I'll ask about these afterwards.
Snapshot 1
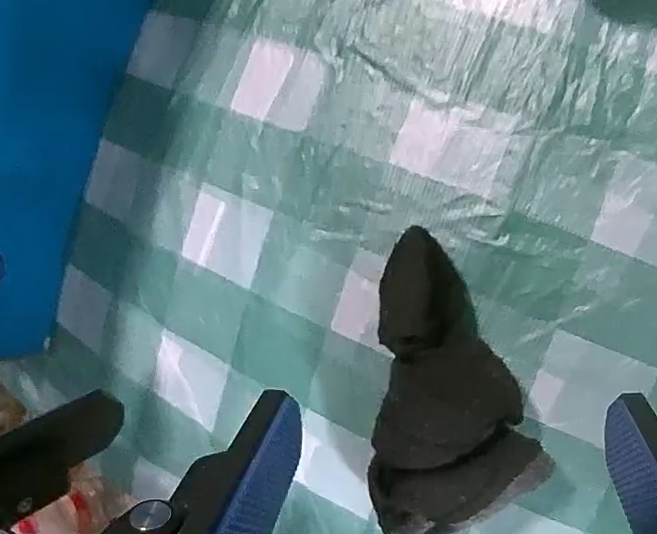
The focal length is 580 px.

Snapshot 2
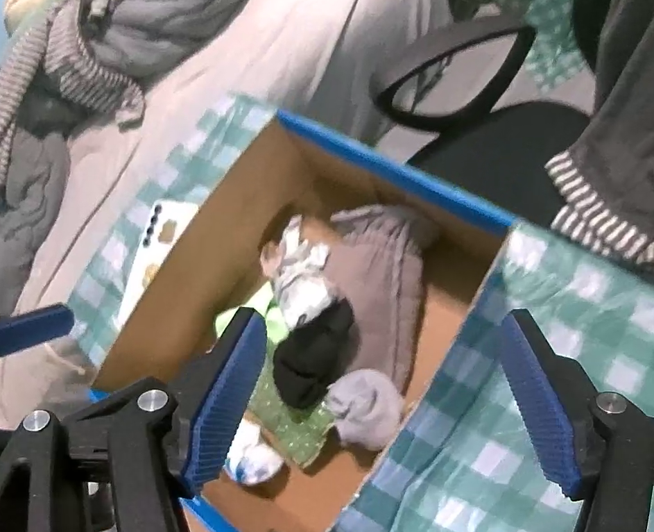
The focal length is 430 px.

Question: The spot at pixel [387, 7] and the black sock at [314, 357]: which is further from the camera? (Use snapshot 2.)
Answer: spot at pixel [387, 7]

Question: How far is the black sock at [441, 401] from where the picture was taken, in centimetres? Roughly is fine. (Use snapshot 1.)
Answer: 15

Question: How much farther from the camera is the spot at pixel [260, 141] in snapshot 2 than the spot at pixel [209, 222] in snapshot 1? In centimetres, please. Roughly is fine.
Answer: 14

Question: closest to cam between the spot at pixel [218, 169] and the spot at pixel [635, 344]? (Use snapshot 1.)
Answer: spot at pixel [635, 344]

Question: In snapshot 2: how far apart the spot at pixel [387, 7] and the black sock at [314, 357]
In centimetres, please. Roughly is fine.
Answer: 96

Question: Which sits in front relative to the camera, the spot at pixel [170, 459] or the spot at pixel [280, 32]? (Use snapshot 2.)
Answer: spot at pixel [170, 459]

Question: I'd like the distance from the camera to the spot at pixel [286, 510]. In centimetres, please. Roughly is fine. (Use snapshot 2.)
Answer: 36

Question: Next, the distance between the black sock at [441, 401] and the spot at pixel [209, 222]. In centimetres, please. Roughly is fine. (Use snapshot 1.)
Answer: 12

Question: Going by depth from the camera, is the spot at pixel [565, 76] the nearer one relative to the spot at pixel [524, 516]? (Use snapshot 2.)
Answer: nope

